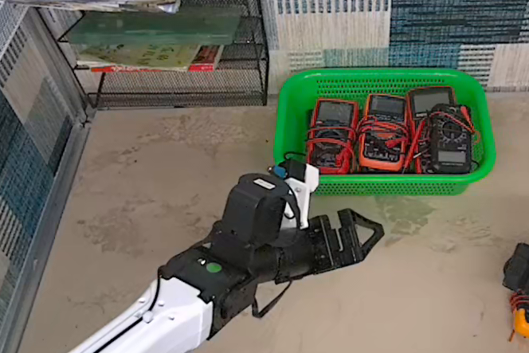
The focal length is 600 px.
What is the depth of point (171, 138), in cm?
117.7
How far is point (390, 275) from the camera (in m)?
0.975
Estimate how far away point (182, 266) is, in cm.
60.6
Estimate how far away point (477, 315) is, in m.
0.939
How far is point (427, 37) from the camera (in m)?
1.172
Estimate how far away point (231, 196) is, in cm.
63.2
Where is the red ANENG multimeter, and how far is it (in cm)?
(425, 100), 108.5 cm
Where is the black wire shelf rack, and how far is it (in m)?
(246, 70), 1.034 m
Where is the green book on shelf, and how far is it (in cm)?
(123, 38), 96.4 cm
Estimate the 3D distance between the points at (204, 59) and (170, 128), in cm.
22.8
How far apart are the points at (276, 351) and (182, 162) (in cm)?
41.8
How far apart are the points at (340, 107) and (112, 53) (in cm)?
40.3
